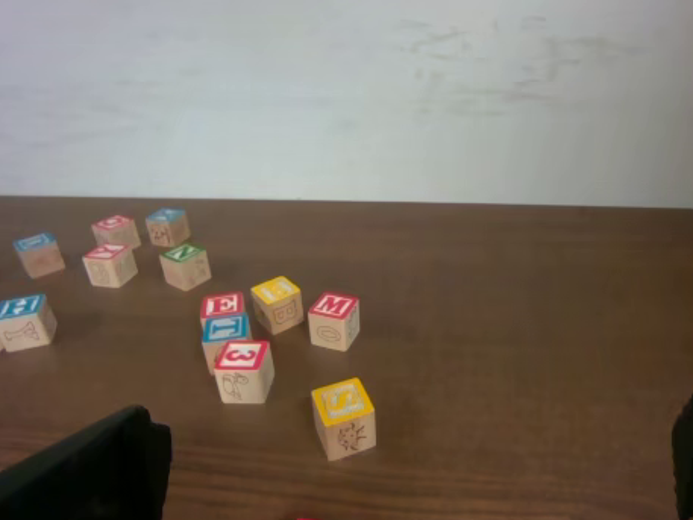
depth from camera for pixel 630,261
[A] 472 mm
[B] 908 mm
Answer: A
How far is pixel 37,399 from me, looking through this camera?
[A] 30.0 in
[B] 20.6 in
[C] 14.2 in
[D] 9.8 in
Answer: C
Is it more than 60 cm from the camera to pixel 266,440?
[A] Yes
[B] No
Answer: B
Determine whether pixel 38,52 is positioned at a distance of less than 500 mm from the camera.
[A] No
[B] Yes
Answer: A
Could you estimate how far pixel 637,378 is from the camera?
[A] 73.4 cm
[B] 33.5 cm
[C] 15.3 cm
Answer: B
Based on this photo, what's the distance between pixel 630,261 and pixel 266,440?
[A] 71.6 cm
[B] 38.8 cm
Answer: B
